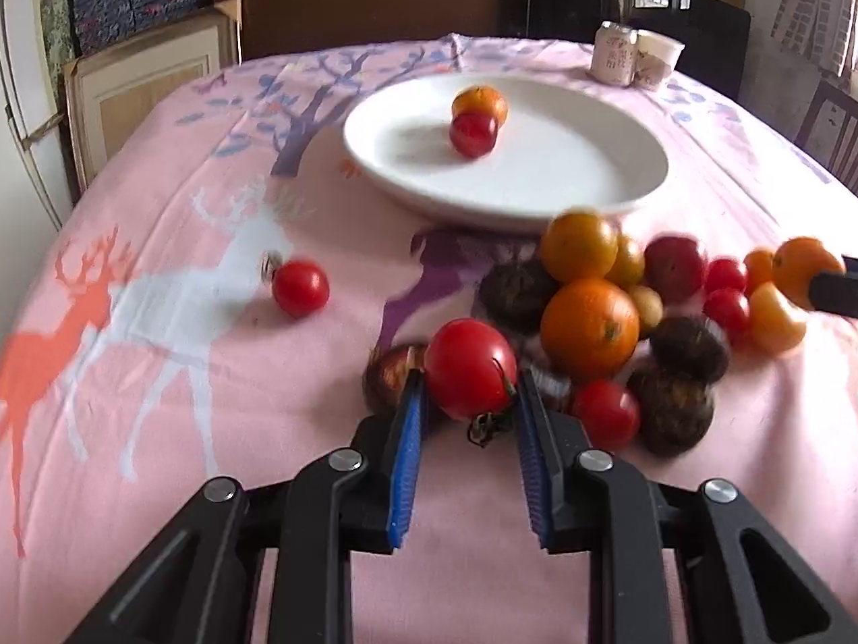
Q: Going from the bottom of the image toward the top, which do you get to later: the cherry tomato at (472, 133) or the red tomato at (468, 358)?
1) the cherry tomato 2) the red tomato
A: 1
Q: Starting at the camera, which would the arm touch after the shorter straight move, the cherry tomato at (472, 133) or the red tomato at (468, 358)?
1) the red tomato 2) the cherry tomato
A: 1
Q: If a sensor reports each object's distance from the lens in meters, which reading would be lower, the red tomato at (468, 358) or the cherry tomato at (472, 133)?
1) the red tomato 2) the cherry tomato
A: 1
